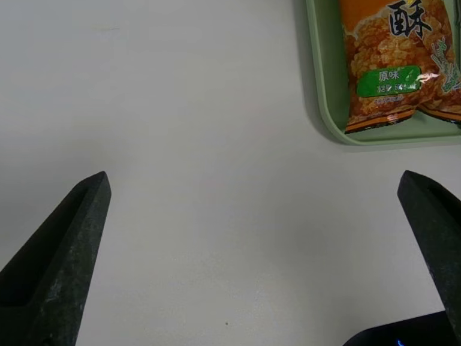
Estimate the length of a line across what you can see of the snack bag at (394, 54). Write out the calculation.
True span ≈ 8.1 cm
Opposite edges: (346, 58), (453, 51)
Span in the image = √((453 - 346)² + (58 - 51)²) = 107 px
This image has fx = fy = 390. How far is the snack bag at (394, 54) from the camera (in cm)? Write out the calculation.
Depth = focal length · true span / span in the image = 390 · 8.1 / 107 = 29.5 cm
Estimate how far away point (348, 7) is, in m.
0.285
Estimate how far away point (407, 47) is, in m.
0.268
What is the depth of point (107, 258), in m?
0.254
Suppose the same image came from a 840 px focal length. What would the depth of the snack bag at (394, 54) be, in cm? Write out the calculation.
Depth = focal length · true span / span in the image = 840 · 8.1 / 107 = 63.6 cm
